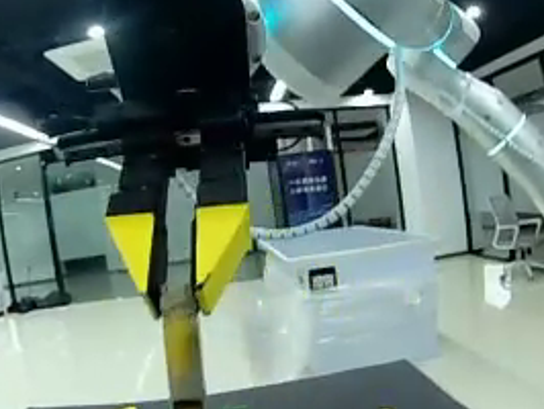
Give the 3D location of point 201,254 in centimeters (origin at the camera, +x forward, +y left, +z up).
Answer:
(15.9, 2.6, -1.8)

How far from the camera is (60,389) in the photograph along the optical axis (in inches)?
97.96

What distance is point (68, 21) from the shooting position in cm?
290.0

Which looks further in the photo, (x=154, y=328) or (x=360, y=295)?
(x=154, y=328)

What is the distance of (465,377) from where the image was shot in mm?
2166

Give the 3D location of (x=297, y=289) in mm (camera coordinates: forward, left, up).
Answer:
(2353, -142, -468)

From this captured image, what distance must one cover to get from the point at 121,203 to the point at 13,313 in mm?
5969

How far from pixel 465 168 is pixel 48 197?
5.625 meters

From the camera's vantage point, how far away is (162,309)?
0.502 ft

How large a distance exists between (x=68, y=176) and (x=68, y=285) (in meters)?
1.402

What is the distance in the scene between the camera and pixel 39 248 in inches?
197.28

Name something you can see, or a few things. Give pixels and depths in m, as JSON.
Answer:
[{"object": "optical module", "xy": [180, 352], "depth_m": 0.149}]

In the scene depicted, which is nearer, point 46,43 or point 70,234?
point 46,43

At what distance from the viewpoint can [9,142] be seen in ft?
16.833

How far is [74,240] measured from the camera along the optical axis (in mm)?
5080

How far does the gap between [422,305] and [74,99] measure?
425.0 cm

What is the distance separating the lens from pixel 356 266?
7.755 ft

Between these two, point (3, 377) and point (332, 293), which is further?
point (3, 377)
